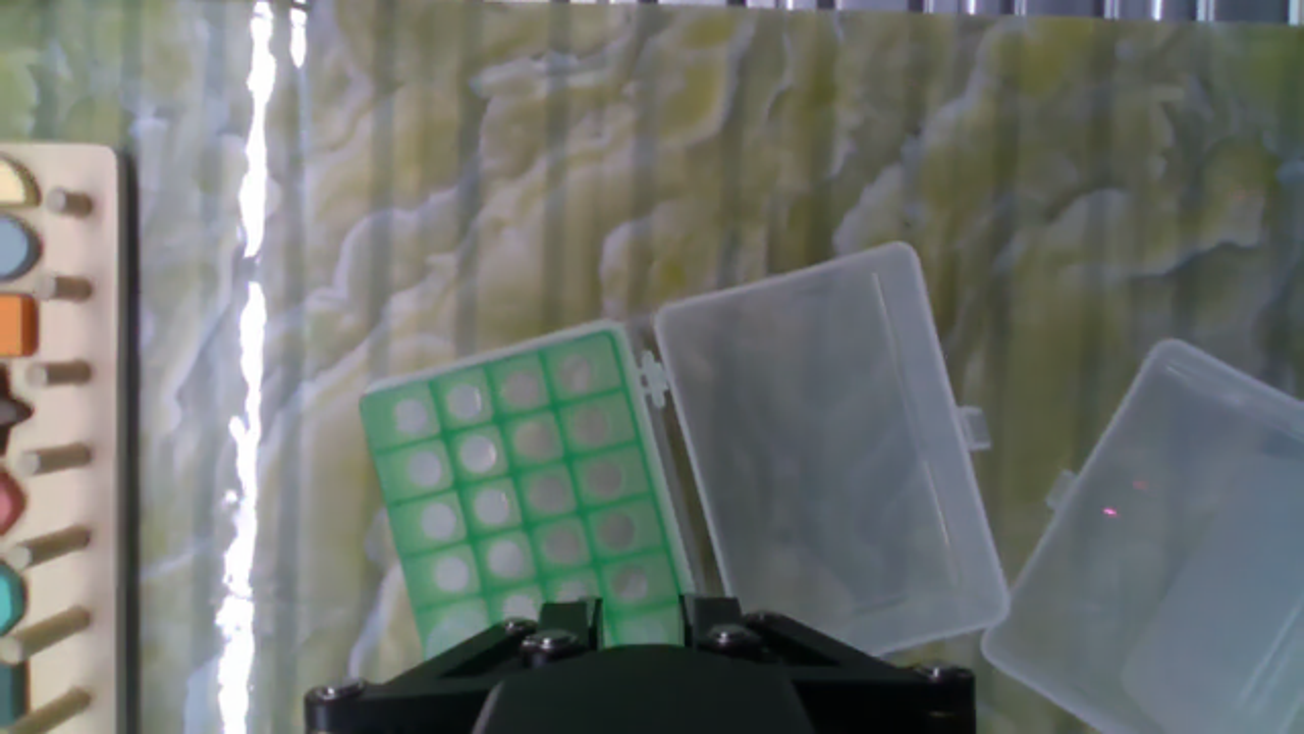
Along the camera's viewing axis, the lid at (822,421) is 415 mm out.
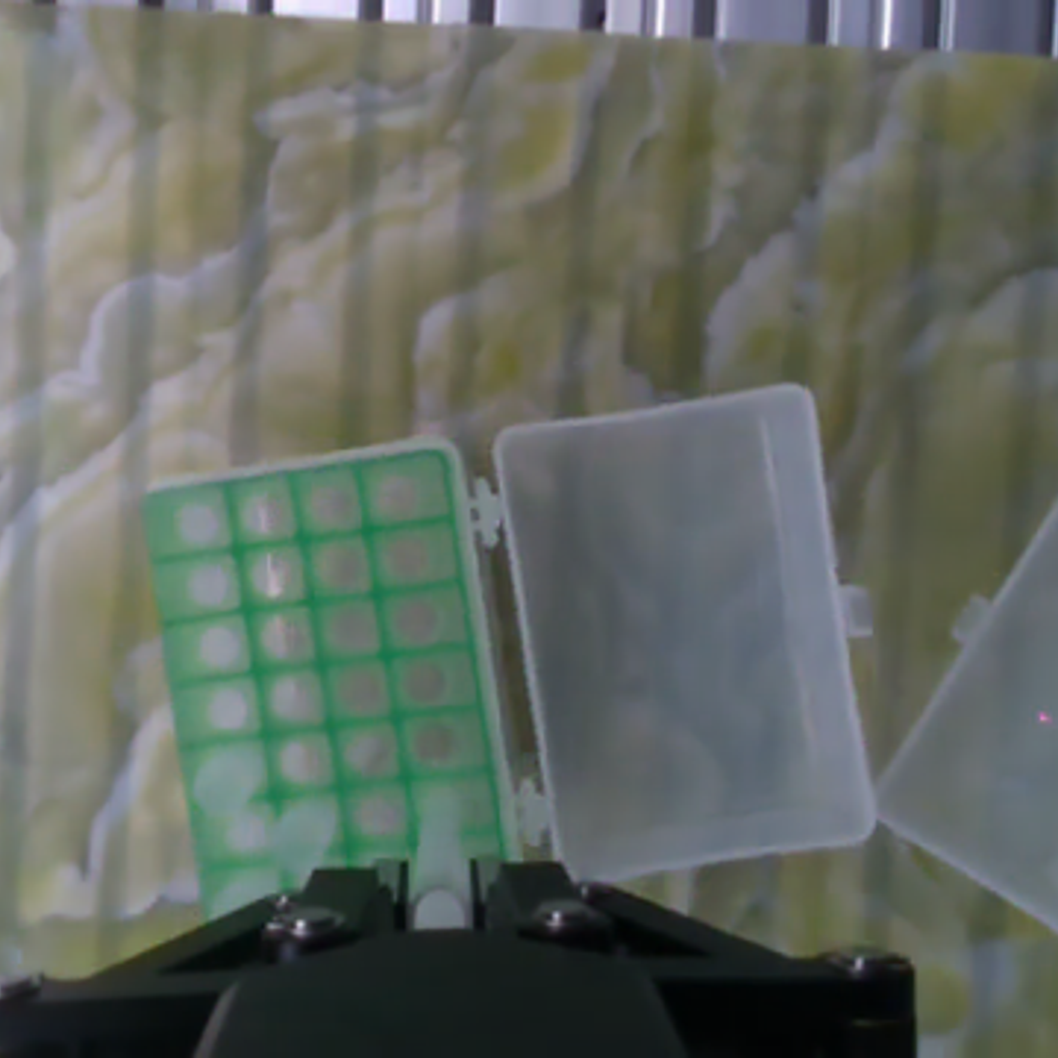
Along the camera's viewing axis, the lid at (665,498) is 481 mm out.
